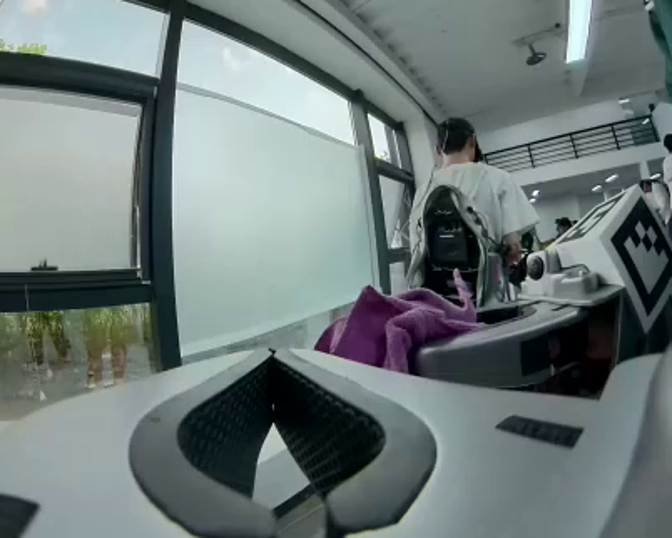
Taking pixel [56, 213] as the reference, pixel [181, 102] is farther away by 0.261m.
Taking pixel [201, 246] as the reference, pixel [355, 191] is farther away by 0.959m.
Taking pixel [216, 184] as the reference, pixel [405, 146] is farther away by 1.684m.
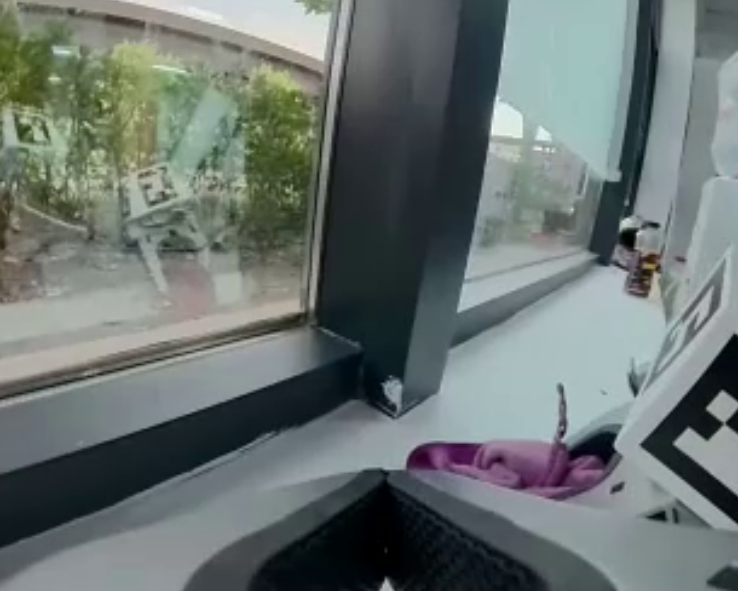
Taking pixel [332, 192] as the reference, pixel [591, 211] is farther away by 1.102m.
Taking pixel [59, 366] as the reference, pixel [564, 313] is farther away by 0.499m.
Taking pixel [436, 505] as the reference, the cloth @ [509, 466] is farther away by 0.122m.
